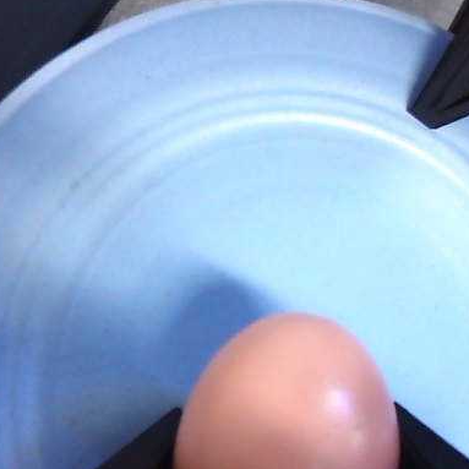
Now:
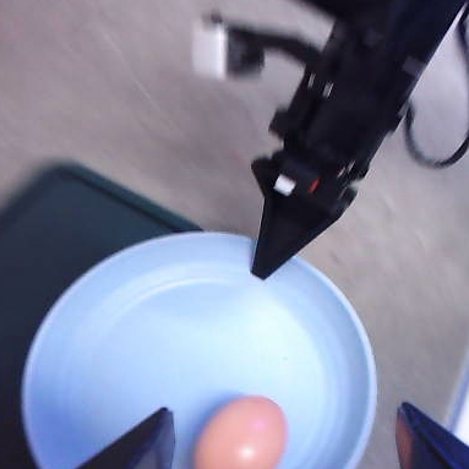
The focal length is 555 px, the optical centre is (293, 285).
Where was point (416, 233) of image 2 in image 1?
out of view
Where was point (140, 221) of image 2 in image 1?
out of view
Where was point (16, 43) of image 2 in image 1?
out of view
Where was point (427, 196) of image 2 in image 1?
out of view
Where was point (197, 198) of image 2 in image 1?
out of view
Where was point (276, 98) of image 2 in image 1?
out of view
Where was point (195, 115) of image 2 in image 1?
out of view
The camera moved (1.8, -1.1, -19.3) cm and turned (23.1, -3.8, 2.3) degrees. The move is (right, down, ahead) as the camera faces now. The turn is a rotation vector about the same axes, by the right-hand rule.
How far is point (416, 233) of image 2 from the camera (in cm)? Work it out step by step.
Match in image 1: out of view, so can't triangulate
Depth ≈ 51.4 cm
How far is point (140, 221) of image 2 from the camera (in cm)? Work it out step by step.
Match in image 1: out of view, so can't triangulate
Depth ≈ 46.9 cm
